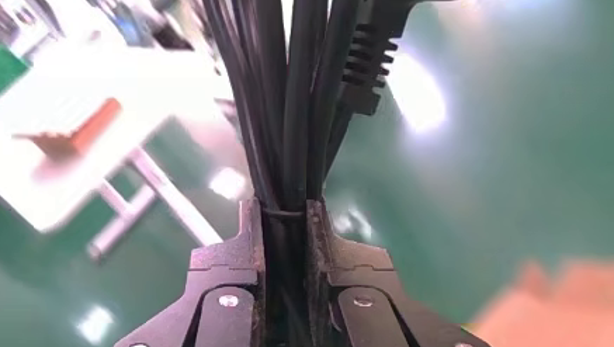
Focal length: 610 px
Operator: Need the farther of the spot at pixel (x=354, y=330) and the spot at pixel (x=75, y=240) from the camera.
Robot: the spot at pixel (x=75, y=240)
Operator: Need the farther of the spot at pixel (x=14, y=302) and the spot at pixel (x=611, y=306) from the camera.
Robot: the spot at pixel (x=14, y=302)
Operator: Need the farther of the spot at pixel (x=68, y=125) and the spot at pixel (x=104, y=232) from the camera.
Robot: the spot at pixel (x=104, y=232)
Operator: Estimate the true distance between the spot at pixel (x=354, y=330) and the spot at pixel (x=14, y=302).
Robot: approximately 7.9 feet
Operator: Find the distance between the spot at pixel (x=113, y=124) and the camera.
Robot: approximately 4.3 feet
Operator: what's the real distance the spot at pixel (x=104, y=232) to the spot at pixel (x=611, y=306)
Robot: approximately 6.7 feet
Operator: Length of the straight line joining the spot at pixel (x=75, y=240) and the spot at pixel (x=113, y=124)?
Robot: approximately 3.8 feet
